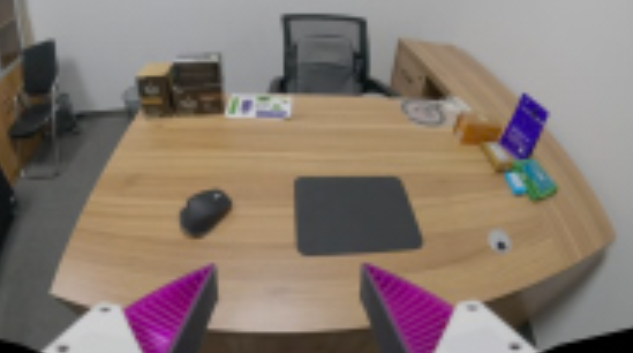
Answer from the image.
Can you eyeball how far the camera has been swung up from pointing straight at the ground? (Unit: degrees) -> 47°
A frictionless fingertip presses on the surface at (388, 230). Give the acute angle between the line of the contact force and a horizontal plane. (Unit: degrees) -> 89°
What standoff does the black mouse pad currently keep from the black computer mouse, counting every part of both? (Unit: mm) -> 127 mm
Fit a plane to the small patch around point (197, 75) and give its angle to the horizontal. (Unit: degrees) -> 87°
